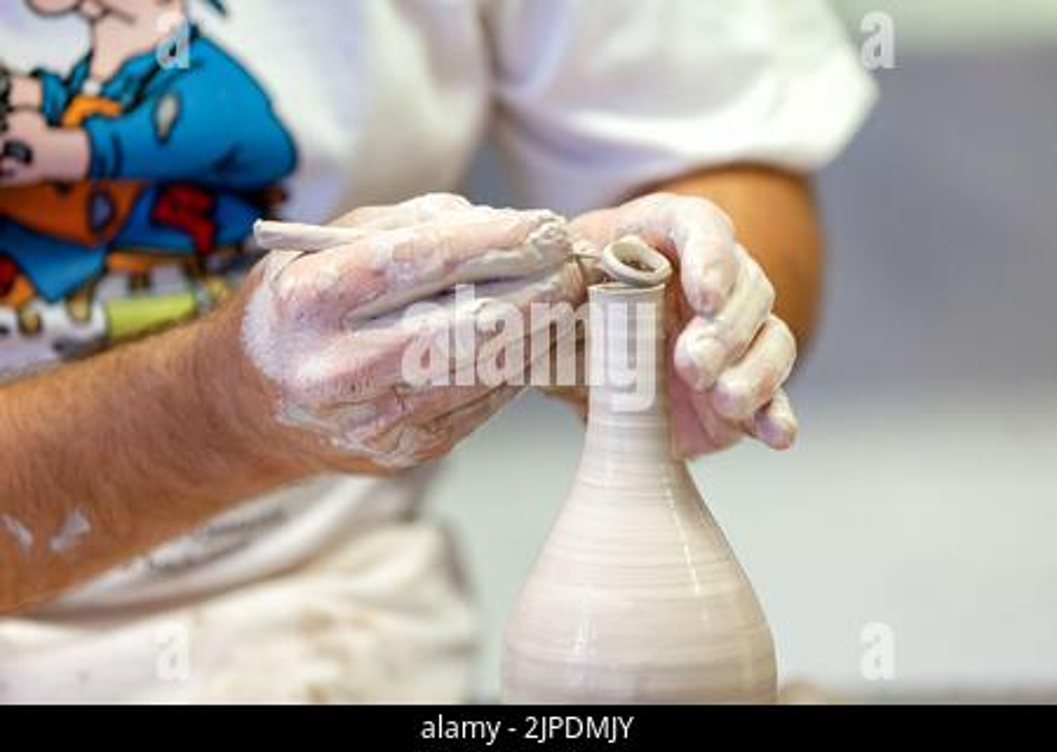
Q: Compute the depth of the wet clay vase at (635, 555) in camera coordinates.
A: About 1003mm.
